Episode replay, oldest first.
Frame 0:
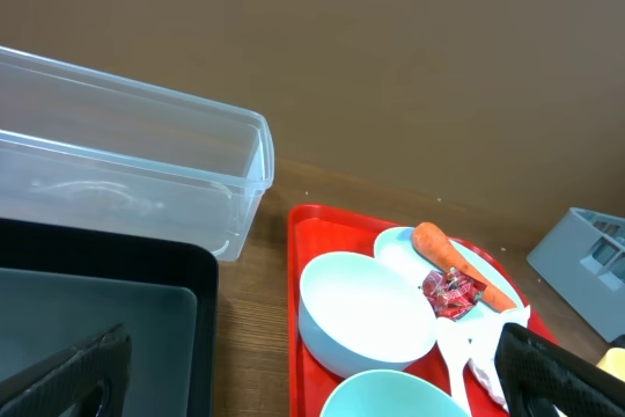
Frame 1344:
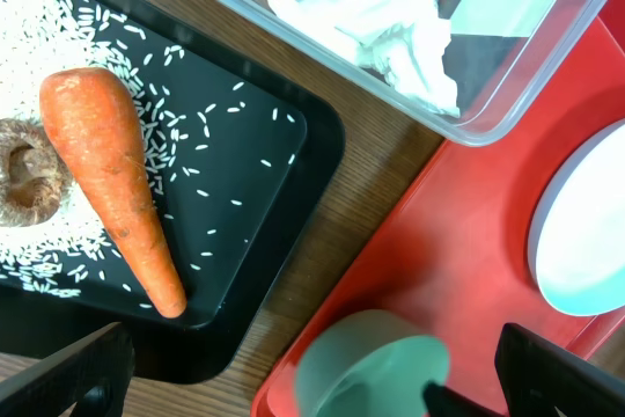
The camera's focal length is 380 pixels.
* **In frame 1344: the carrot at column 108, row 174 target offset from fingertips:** 9.7 centimeters to the left / 1.0 centimeters up / 9.3 centimeters forward
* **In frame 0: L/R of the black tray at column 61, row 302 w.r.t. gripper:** Left
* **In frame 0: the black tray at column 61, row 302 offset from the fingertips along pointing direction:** 14.1 centimeters
